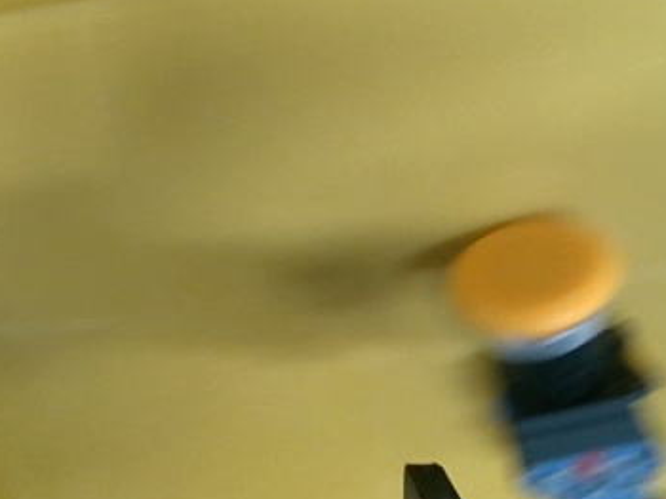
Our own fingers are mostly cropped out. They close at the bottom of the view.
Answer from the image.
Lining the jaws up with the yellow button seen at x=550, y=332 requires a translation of 85 millimeters right and 30 millimeters up.
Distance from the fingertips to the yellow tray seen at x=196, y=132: 86 millimeters.
